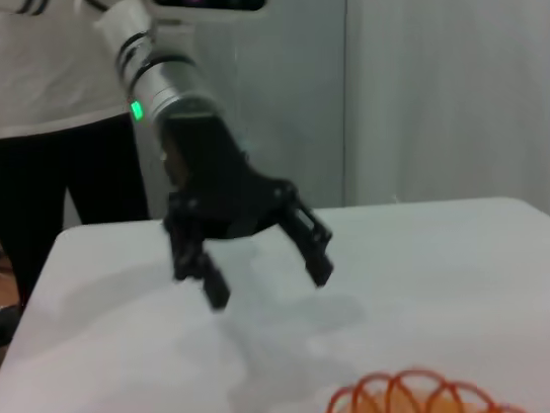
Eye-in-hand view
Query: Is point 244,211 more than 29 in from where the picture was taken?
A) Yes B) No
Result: B)
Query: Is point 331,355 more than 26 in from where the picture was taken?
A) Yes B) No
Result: B)
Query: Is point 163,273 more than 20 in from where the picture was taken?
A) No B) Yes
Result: B)
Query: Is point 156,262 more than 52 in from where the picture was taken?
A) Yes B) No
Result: B)
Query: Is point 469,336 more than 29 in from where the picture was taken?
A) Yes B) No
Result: B)
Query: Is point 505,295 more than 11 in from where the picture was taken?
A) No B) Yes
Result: B)
